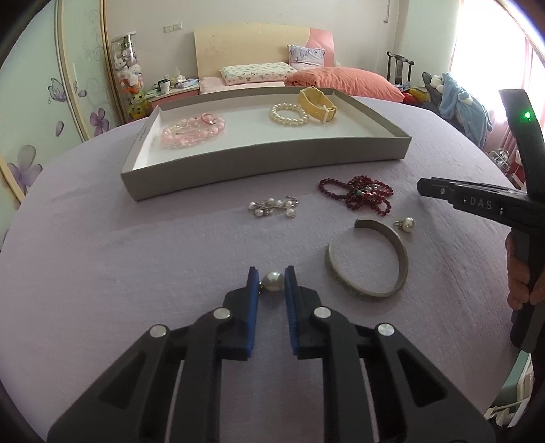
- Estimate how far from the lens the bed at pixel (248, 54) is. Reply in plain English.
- 61.0 inches from the camera.
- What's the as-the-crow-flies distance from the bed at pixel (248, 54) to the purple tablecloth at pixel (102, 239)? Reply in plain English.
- About 85.7 inches, straight-line.
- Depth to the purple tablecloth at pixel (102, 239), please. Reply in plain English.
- It's 5.7 inches away.
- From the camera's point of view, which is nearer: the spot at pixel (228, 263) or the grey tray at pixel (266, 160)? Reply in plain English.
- The spot at pixel (228, 263).
